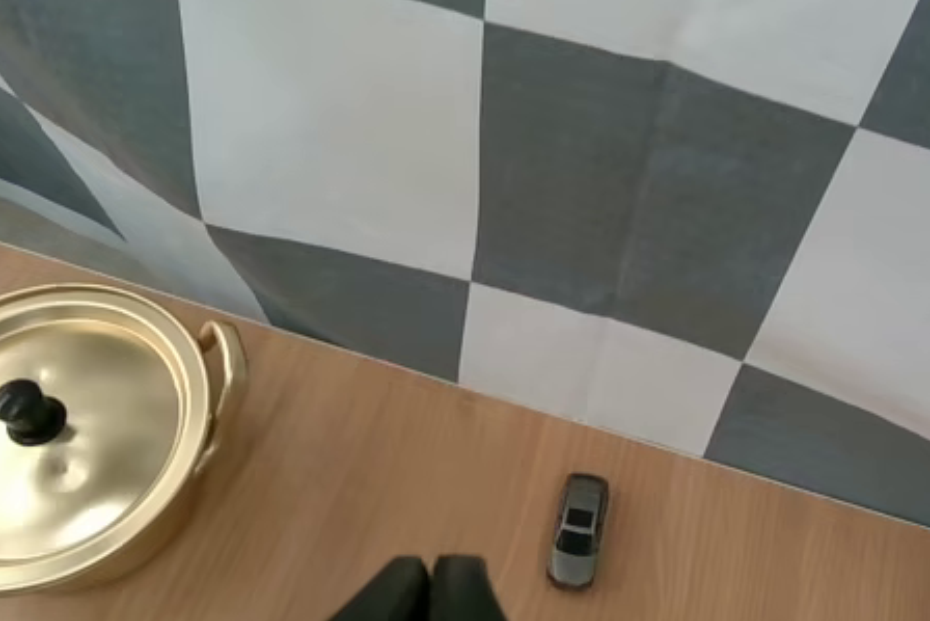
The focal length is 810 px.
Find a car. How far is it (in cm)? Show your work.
Pixel: (578, 534)
Endpoints: (568, 586), (590, 476)
Apparent size = sqrt((590 - 568)**2 + (586 - 476)**2) = 112 px
Physical size ~ 6.1 cm
Distance = focal length * physical size / apparent size = 810 * 6.1 / 112 = 44.1 cm
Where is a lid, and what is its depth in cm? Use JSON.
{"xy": [44, 422], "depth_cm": 38.9}
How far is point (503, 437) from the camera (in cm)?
48.8
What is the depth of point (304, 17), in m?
0.356
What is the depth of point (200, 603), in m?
0.426
